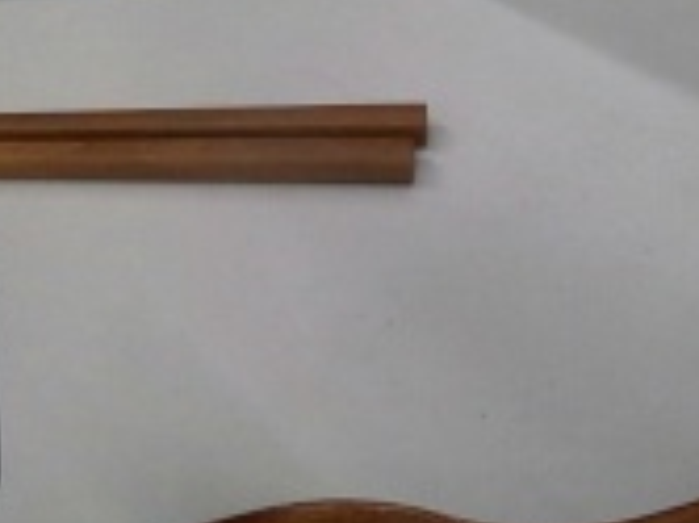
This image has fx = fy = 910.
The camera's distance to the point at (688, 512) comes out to 11.8cm.
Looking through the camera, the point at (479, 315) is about 15.2cm away.
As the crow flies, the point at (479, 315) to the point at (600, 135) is 4.8cm.
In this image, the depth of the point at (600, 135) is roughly 17.4cm.
